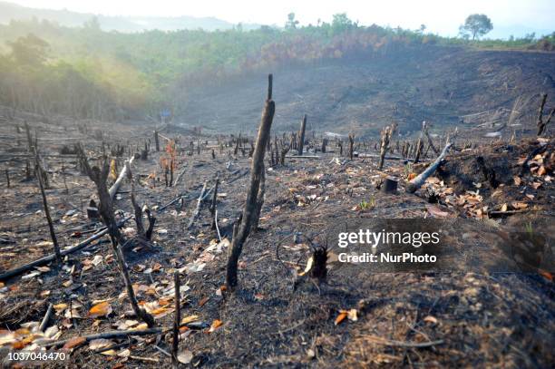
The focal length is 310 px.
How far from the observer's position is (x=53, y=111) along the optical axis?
21938 millimetres

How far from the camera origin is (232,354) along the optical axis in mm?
2352

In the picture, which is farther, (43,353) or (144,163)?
(144,163)

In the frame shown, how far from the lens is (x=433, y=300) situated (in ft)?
7.15

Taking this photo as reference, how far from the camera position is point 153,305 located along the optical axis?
3.39 meters

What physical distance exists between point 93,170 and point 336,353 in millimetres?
2335

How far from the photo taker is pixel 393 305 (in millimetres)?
2254

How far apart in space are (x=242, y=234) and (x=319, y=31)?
52.5m

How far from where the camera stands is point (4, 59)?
21438 millimetres

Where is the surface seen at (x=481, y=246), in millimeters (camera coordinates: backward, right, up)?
(-3084, 2045, -617)

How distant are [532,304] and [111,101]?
2926 centimetres

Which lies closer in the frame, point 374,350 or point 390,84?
point 374,350

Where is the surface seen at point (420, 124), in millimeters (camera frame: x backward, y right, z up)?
(-22266, 10315, 4322)

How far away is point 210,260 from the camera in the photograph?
423 centimetres

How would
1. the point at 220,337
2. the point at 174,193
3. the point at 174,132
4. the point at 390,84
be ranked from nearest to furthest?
the point at 220,337 → the point at 174,193 → the point at 174,132 → the point at 390,84

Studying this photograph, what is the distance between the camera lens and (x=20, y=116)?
16.6m

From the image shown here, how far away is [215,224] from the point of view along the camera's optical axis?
5.22m

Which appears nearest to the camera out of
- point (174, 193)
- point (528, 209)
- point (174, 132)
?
point (528, 209)

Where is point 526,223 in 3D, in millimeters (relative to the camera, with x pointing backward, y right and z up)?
(-4109, 3318, -520)

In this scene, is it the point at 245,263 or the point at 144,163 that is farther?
the point at 144,163

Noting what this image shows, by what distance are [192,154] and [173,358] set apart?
1037 cm

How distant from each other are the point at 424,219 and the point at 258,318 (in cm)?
254

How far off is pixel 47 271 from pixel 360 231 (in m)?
4.06
